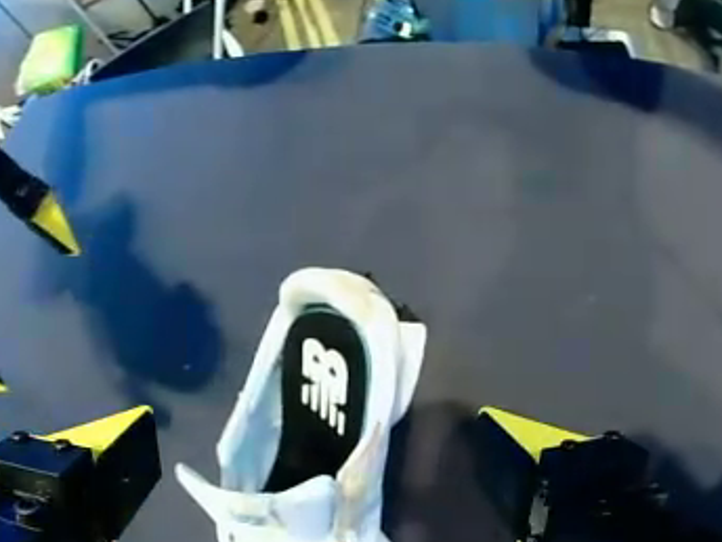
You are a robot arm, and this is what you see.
### depth of the spot at <330, 146>
Approx. 42.9cm.

### Which of the spot at <185, 421> and the spot at <76, 57> is at the greater distance from the camera?
The spot at <76, 57>.

### Tell me the distance from the viewpoint to the spot at <416, 99>.
Approx. 42.5cm.

### What distance separates the spot at <475, 242> from the camera?
Approx. 35.1cm.

### depth from camera for the spot at <227, 211>
Approx. 43.0cm.

### Determine whether the spot at <441, 324> is located at a distance greater than 10cm from the camera.
Yes.

